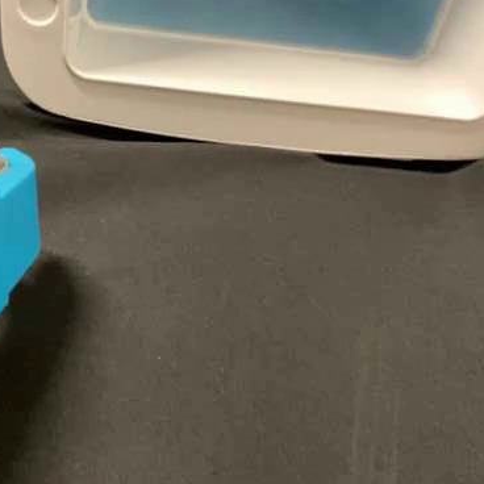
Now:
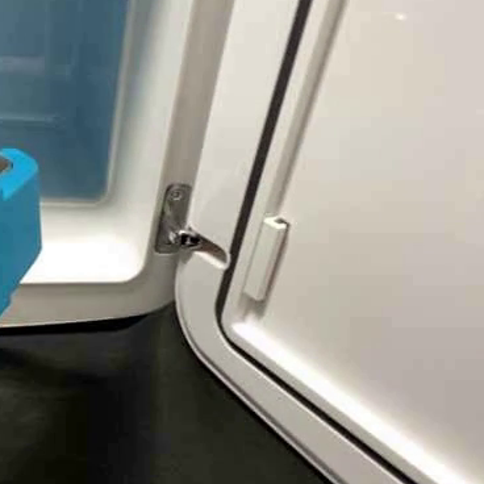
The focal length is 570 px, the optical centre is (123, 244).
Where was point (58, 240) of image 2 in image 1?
[389, 86]
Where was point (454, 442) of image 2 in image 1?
out of view
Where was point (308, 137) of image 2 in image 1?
out of view
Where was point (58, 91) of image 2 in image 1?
out of view
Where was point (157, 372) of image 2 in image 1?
out of view
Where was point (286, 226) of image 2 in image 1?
out of view
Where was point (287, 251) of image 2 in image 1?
out of view
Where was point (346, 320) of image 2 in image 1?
out of view
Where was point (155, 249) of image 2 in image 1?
out of view
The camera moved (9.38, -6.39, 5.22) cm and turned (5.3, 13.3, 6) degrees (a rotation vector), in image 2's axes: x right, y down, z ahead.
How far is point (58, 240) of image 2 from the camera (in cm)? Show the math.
Same point in image 1: (389, 86)
Lens distortion: small
With the camera's turn undone = (389, 86) rotated by (-5.3, -13.3, -6) degrees = (224, 133)
Disparity in x = 224 - 58 = 166 px
Pixels from centre = 224 - 123 = 101 px
Depth = (focal length · move right - pixels from centre · move ahead) / disparity = (570 · 9.38 - 101 · 5.22) / 166 = (5346.6 - 527.22) / 166 = 4819.38 / 166 = 29.0 cm
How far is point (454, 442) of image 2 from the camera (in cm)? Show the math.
Same point in image 1: out of view, so can't triangulate
Estimated depth ≈ 17.8 cm
